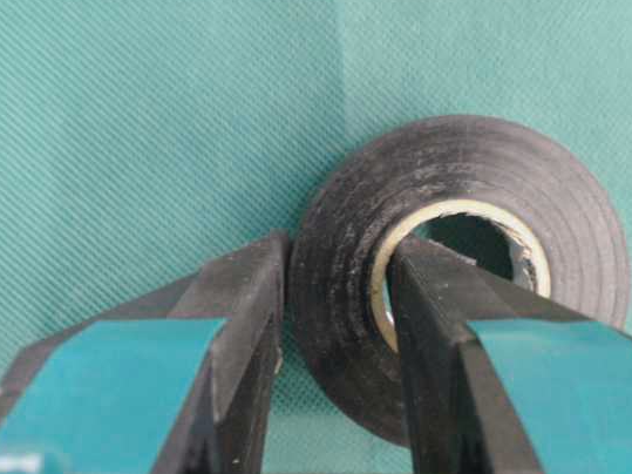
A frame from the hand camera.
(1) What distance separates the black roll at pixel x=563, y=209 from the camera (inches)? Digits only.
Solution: 5.6
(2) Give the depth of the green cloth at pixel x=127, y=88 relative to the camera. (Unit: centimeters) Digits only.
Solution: 16.4
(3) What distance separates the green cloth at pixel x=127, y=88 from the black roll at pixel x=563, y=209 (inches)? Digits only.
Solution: 3.8
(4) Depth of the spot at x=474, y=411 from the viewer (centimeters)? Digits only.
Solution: 7.4
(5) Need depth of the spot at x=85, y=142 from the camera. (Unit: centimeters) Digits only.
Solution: 16.4
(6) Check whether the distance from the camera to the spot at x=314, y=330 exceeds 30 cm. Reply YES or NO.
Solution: NO
